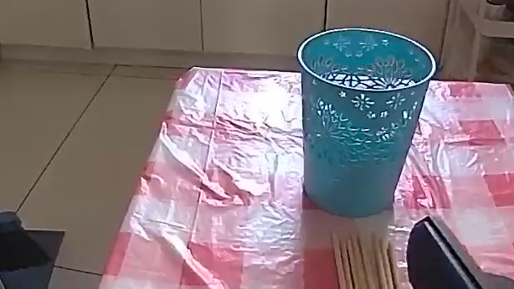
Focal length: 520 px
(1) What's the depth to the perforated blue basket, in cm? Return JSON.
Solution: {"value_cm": 44.7}
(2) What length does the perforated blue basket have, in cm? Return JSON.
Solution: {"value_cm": 19.1}
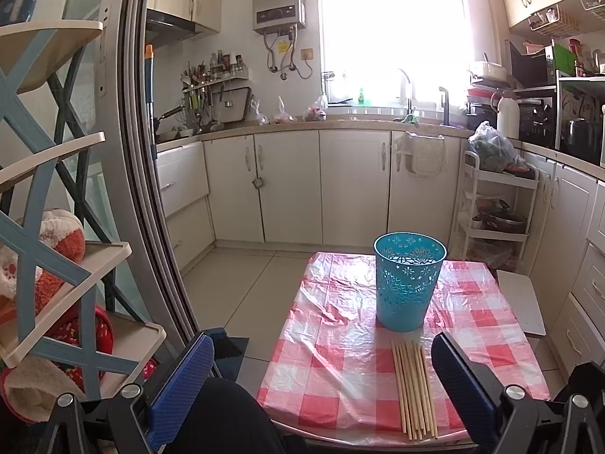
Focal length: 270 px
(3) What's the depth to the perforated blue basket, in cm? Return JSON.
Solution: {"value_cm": 42.6}
